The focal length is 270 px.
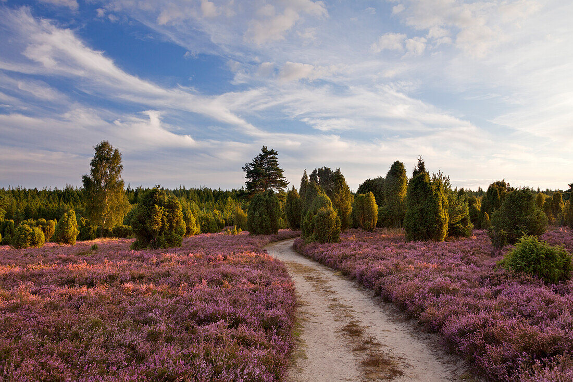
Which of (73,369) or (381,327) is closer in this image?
(73,369)

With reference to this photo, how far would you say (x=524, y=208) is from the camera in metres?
17.4

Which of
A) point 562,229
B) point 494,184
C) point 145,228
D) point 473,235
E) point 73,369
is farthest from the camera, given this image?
point 494,184

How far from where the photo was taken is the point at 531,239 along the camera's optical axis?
28.9 feet

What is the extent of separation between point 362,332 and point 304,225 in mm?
17503

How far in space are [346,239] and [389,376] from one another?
18.4 metres

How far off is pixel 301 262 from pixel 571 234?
2207cm

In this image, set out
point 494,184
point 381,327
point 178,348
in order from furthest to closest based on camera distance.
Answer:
point 494,184 > point 381,327 > point 178,348

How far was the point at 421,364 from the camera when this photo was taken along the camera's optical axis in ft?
17.0

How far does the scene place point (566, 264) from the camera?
8406 mm

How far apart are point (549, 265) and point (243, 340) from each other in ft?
31.2

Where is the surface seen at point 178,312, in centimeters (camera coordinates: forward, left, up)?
(611, 245, -278)

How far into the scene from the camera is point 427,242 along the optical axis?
61.7ft

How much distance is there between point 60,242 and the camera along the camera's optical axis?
2845cm

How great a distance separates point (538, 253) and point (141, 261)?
15.5 m

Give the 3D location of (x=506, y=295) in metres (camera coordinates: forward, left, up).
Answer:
(7.22, -5.91, -2.81)

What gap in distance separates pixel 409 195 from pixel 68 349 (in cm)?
2176

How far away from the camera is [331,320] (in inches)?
296

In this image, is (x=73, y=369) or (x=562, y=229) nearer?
(x=73, y=369)

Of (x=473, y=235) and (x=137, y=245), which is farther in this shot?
(x=473, y=235)

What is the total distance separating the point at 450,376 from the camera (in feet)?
15.7

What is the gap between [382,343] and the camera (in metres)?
6.05

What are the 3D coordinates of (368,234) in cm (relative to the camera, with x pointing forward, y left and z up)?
(2912, -892, -470)
